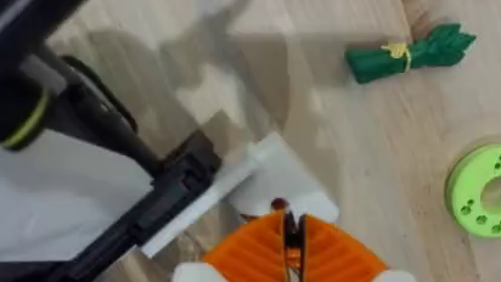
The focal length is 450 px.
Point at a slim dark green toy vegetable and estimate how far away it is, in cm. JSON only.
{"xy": [435, 50], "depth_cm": 36.1}
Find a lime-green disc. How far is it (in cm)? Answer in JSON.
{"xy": [495, 184], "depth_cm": 42.4}
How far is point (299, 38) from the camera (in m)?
0.37
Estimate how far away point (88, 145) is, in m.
0.18
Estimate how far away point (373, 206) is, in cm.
42.5
